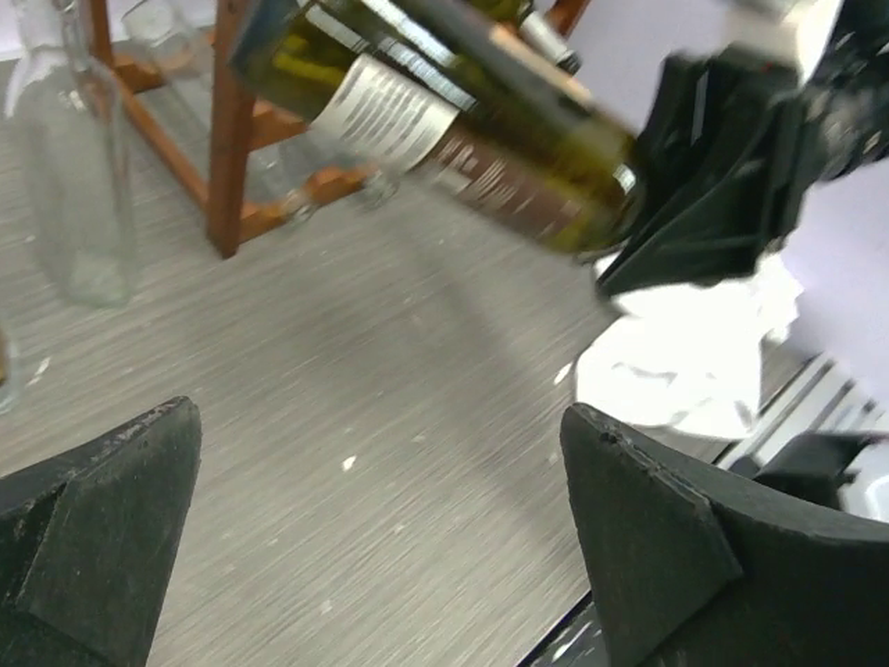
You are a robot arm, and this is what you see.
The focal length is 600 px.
- Along the gripper's pointing direction, would the wine rack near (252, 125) lie beyond a 500mm advance?
- Nope.
- can u tell if the wine rack is left or right of gripper
- Left.
- Which side of the fingers is the wine bottle near (411, 77) on, and how far over?
- Right 11mm.
- What is the distance that the fingertips are from the labelled bottle near (63, 97)?
- 287mm.
